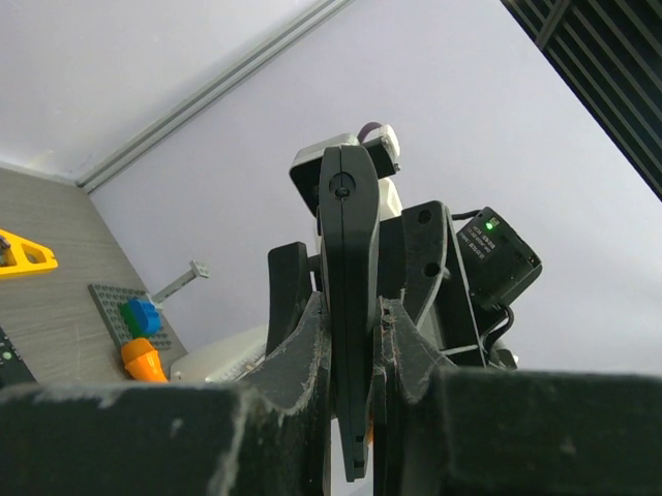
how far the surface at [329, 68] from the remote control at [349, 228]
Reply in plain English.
My estimate is 90.9cm.

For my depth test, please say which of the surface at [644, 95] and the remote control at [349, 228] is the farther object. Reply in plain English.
Probably the surface at [644, 95].

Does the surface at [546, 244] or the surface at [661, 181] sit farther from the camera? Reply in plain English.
It would be the surface at [661, 181].

